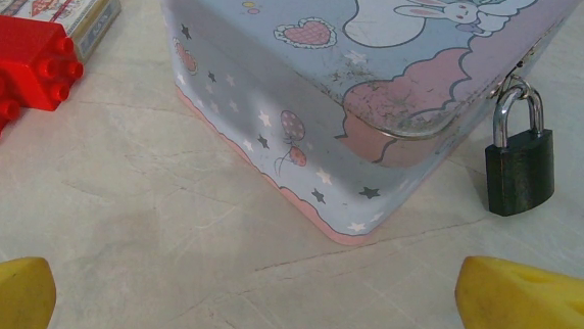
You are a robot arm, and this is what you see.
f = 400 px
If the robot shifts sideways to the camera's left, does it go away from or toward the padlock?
Away from

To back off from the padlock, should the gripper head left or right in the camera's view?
Left

